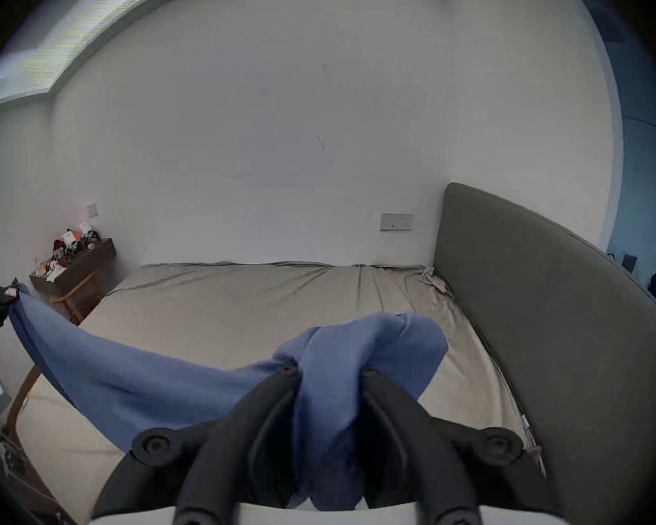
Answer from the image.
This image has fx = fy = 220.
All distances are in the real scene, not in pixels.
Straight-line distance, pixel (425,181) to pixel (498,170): 40.8 centimetres.
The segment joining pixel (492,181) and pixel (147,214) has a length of 183.3 centimetres.
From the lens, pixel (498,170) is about 63.0 centimetres away.
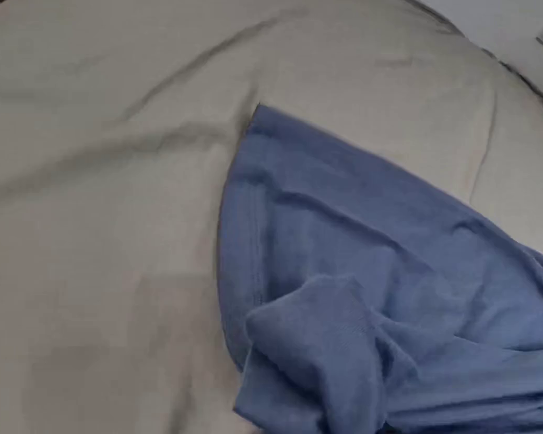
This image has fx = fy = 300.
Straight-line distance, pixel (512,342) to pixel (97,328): 31.7 centimetres.
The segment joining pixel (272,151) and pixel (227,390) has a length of 17.5 centimetres.
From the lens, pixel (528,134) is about 51.0 centimetres away.
